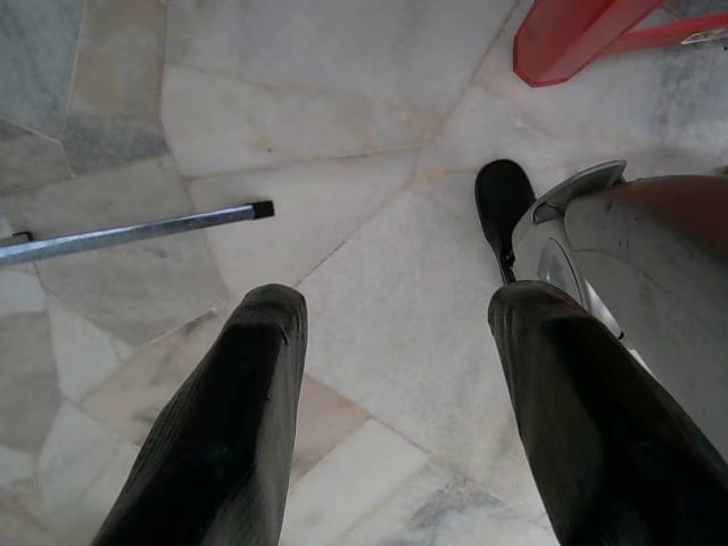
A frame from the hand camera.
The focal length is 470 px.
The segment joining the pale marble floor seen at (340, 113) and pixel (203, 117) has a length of 0.192 m.
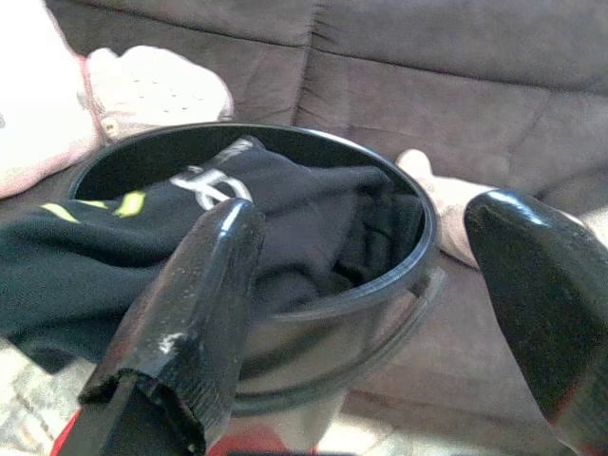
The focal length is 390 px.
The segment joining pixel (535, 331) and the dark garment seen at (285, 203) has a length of 0.177 m.
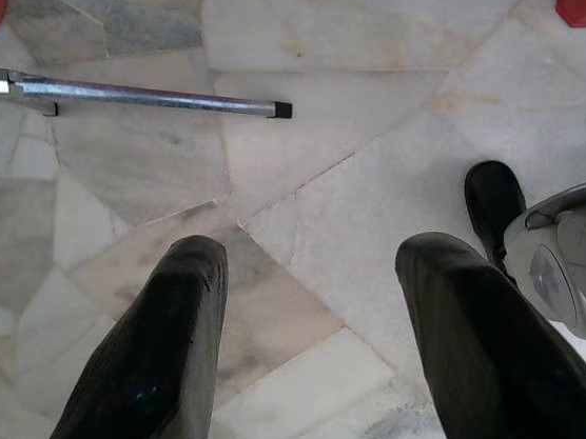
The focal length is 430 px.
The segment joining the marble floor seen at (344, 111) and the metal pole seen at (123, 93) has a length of 0.305 m.
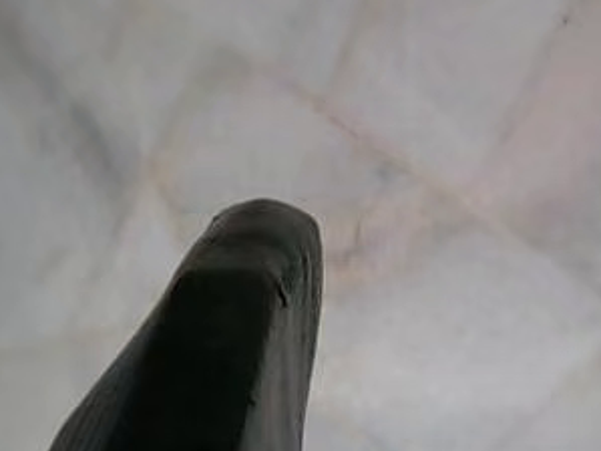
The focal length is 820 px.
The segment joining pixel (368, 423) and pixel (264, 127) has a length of 0.256 m.
